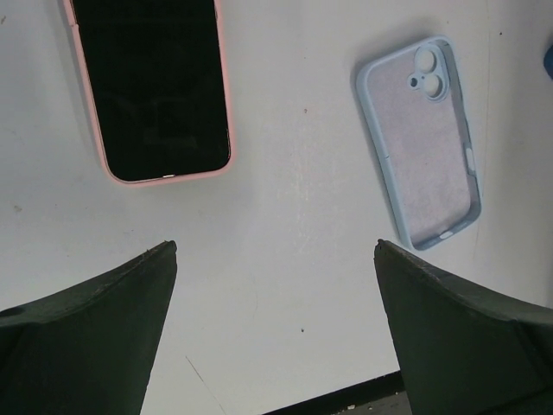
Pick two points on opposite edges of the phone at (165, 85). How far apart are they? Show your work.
Actual size: about 7.6 cm
Edge pixels: (85, 94), (228, 79)
Size in the image = sqrt((228 - 85)^2 + (94 - 79)^2) = 144 px
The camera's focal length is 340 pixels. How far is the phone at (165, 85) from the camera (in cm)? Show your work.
Distance from the camera = focal length * actual size / size in the image = 340 * 7.6 / 144 = 17.9 cm
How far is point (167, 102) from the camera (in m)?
0.187
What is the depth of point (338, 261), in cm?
25.9
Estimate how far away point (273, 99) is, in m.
0.214
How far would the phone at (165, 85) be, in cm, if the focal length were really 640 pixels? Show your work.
Distance from the camera = focal length * actual size / size in the image = 640 * 7.6 / 144 = 33.8 cm
